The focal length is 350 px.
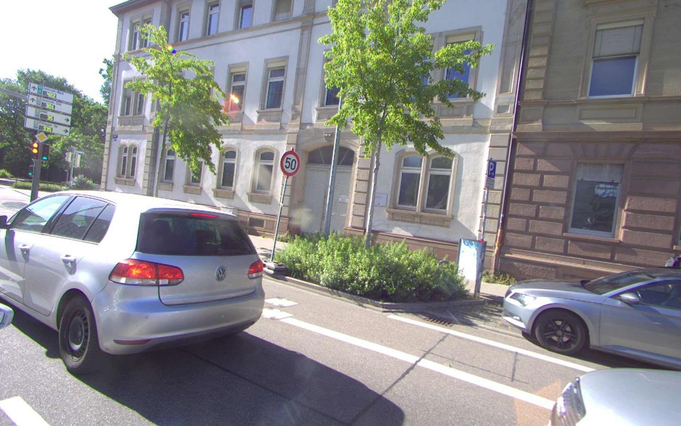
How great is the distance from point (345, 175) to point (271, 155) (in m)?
3.94

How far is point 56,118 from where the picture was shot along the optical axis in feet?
59.1

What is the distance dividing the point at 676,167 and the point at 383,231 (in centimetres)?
804

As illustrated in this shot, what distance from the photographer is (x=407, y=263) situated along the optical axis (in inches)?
276

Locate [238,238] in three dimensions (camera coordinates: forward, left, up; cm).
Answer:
(358, 106, -16)

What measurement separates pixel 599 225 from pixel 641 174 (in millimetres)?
1522

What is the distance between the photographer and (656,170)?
8811 mm

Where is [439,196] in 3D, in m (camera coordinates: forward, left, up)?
(11.84, -3.29, 0.86)

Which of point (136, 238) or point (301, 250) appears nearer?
point (136, 238)

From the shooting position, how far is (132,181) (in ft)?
67.6

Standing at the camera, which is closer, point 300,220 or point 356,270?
point 356,270

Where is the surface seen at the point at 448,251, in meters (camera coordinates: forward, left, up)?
(11.39, -3.48, -0.90)

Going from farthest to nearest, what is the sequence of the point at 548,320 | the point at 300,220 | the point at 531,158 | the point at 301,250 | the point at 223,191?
the point at 223,191 > the point at 300,220 > the point at 531,158 > the point at 301,250 > the point at 548,320

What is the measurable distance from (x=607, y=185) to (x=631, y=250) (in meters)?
1.74

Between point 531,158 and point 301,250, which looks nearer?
point 301,250

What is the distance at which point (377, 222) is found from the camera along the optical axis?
12.8 metres

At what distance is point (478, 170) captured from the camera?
36.3 feet

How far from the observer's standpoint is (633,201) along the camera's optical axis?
9.01 m

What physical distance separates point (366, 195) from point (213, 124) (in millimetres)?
6858

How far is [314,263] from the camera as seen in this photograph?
7.82 m

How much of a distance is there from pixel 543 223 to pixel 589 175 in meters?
1.73

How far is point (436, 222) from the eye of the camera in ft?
38.4

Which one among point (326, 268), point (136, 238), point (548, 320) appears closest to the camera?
point (136, 238)
